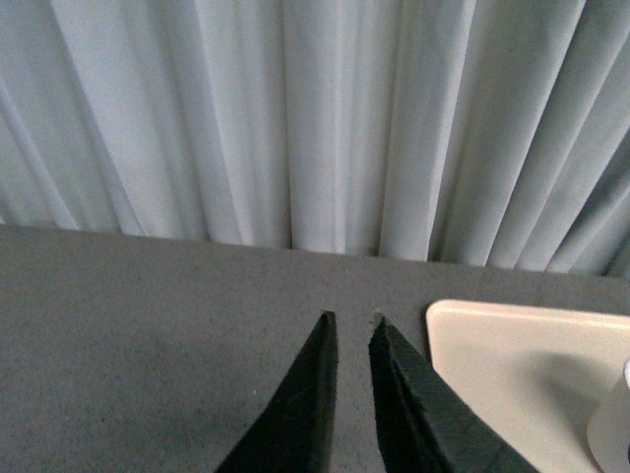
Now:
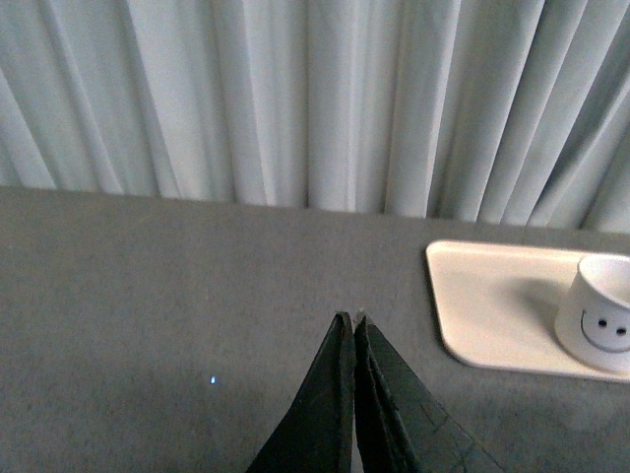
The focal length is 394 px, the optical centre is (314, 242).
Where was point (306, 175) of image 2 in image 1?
[288, 211]
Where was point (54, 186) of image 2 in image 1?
[3, 221]
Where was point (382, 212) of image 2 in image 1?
[376, 255]
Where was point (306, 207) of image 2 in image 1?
[288, 249]
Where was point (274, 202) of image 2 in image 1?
[250, 242]
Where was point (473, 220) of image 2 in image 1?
[483, 265]
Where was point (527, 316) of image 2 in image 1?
[553, 415]
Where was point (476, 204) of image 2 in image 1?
[486, 249]
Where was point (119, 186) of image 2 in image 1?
[75, 224]
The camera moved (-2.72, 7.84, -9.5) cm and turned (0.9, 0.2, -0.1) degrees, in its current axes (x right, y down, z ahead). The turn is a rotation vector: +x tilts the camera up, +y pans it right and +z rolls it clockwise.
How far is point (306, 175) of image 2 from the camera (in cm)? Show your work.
In image 1: (288, 211)
Lens distortion: small
With the camera's turn undone = (288, 211) rotated by (-0.9, -0.2, 0.1) degrees = (287, 217)
Disparity in y = 217 - 175 = 42 px
Pixels from centre = 217 - 242 = -25 px
Depth = (focal length * move down - pixels from centre * move ahead) / disparity = (394 * 7.84 - (-25) * (-9.5)) / 42 = (3088.96 - 237.5) / 42 = 2851.46 / 42 = 67.9 cm
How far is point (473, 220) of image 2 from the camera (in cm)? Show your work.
In image 1: (483, 265)
Lens distortion: small
With the camera's turn undone = (483, 265) rotated by (-0.9, -0.2, 0.1) degrees = (482, 271)
Disparity in y = 271 - 220 = 51 px
Pixels from centre = 271 - 242 = 29 px
Depth = (focal length * move down - pixels from centre * move ahead) / disparity = (394 * 7.84 - 29 * (-9.5)) / 51 = (3088.96 - (-275.5)) / 51 = 3364.46 / 51 = 66.0 cm
